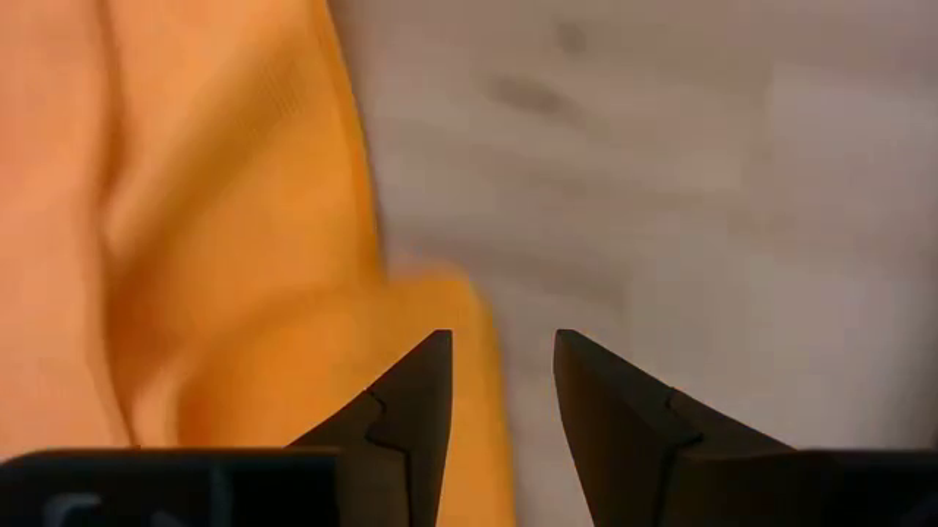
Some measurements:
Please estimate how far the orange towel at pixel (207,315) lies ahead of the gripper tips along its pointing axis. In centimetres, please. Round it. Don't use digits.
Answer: five centimetres
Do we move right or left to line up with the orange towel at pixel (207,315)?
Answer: left
